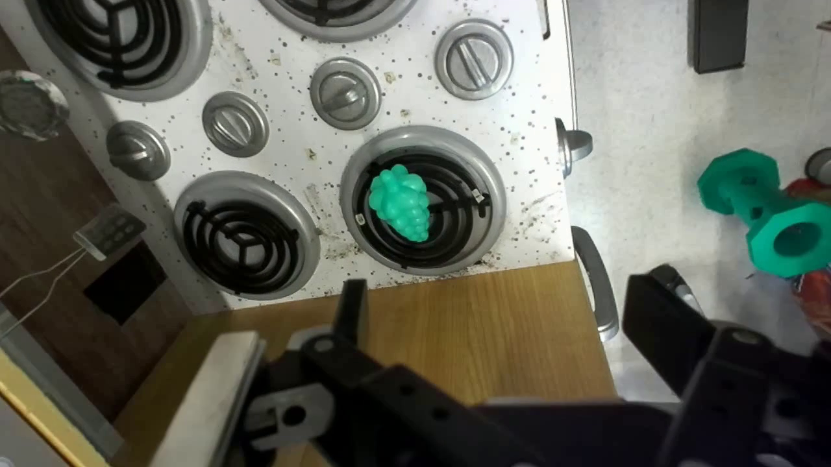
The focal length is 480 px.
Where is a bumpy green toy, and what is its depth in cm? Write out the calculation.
Position in the image: (399, 200)
Edge pixels: (374, 177), (428, 219)
Apparent size = sqrt((428 - 374)^2 + (219 - 177)^2) = 68 px
Actual size: about 4.8 cm
Distance = focal length * actual size / apparent size = 480 * 4.8 / 68 = 33.9 cm
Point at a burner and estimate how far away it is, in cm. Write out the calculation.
Position in the image: (437, 154)
Edge pixels: (341, 200), (504, 200)
Apparent size = 504 - 341 = 163 px
Actual size: about 13.0 cm
Distance = focal length * actual size / apparent size = 480 * 13.0 / 163 = 38.3 cm
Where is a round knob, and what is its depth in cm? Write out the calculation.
Position in the image: (474, 52)
Edge pixels: (435, 59), (512, 59)
Apparent size = 512 - 435 = 77 px
Actual size: about 5.2 cm
Distance = focal length * actual size / apparent size = 480 * 5.2 / 77 = 32.4 cm
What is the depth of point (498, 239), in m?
0.394
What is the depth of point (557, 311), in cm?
35.2
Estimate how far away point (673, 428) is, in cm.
7.7
